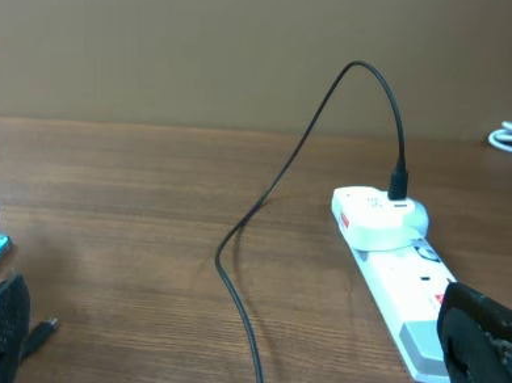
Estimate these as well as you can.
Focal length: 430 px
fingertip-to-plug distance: 271 millimeters.
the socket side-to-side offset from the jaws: 131 millimeters right.
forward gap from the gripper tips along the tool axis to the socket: 208 millimeters.
